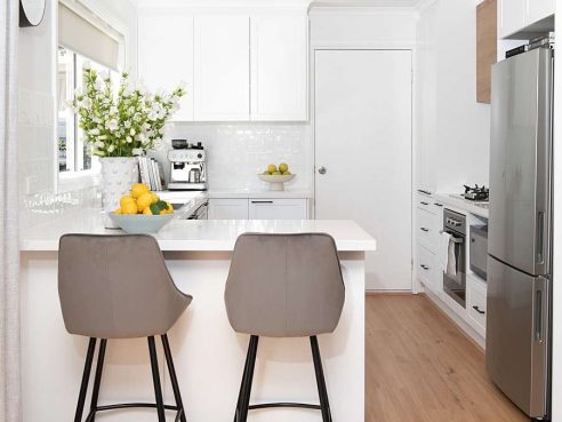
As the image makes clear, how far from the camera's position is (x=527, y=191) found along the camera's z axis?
3.30 m

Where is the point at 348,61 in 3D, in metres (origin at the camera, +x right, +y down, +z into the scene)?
(0.62, -1.37, 6.39)

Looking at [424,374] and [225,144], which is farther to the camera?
[225,144]

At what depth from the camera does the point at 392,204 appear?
6.44 m

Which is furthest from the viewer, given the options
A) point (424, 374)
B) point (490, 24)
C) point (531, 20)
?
point (490, 24)

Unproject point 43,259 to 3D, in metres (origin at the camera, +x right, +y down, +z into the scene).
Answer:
(-0.97, 0.20, 2.88)

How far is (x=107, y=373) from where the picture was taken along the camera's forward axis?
9.51 ft

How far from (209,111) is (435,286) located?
2400mm

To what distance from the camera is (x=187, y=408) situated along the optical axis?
2908mm

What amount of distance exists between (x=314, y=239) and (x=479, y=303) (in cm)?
243

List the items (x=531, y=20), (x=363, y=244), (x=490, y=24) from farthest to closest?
(x=490, y=24) > (x=531, y=20) > (x=363, y=244)

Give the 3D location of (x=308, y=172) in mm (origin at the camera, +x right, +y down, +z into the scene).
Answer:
(259, -359, 6428)

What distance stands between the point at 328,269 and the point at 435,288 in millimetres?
3431

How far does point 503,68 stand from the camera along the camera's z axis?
141 inches

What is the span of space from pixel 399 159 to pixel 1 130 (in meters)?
4.48

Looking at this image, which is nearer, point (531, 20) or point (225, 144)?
point (531, 20)

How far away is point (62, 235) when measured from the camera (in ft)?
8.86

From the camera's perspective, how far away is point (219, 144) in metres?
6.36

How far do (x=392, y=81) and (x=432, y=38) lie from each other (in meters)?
0.66

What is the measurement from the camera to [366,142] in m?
6.43

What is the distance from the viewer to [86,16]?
4166 mm

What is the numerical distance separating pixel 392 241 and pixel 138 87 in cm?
355

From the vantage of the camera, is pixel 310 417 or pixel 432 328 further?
pixel 432 328
